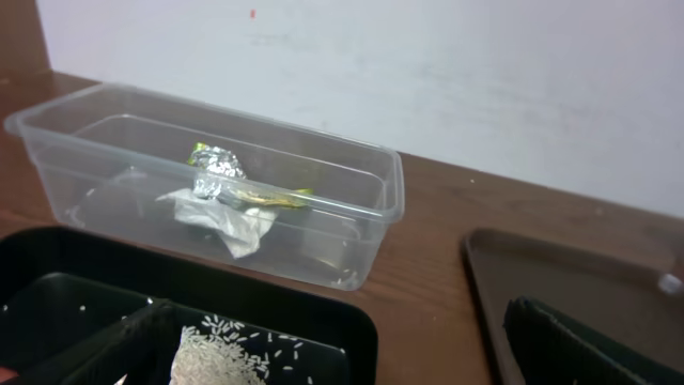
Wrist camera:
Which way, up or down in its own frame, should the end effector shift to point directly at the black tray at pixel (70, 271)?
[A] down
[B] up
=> A
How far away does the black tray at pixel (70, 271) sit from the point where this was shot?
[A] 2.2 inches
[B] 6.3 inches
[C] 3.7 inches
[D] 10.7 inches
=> D
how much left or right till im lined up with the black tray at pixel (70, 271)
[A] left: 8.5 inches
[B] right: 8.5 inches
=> A
